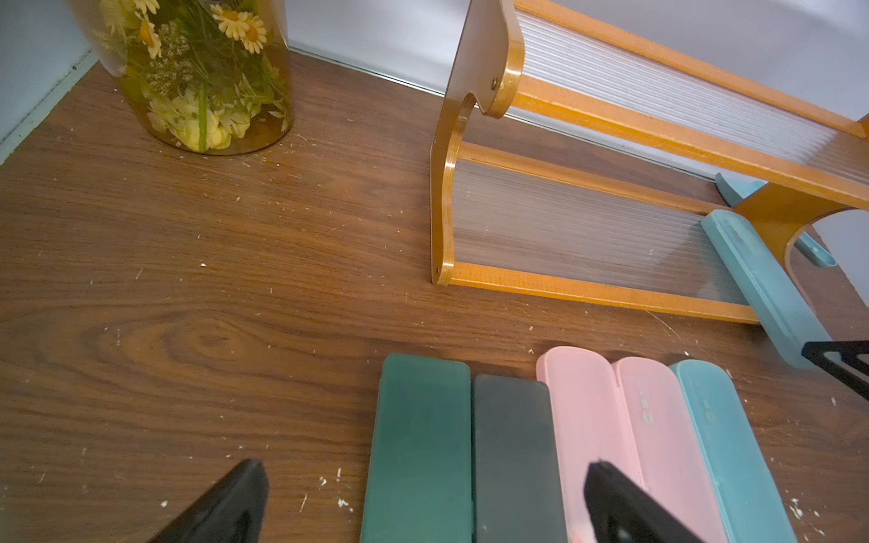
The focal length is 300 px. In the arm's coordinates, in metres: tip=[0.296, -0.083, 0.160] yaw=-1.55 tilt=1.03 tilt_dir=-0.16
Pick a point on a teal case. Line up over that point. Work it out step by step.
Teal case: at (417, 492)
Going straight down, the gripper lands at: (380, 477)
Error right in the picture ≈ 0.027 m
Error up in the picture ≈ -0.009 m
Picture right, in the arm's axes = (cos(yaw), sin(yaw)) = (cos(-1.55), sin(-1.55)) = (0.021, -1.000)
Picture up, in the arm's axes = (-sin(yaw), cos(yaw)) = (1.000, 0.021)
Move = error right * picture right + error up * picture up = 0.027 * (0.021, -1.000) + (-0.009) * (1.000, 0.021) = (-0.008, -0.027) m
Goal = tip + move = (0.296, -0.083) + (-0.008, -0.027) = (0.288, -0.110) m
Length of the move = sqrt((-0.008)^2 + (-0.027)^2) = 0.028 m
Lined up before moving (within 0.02 m)? 0.028 >= 0.02, so no
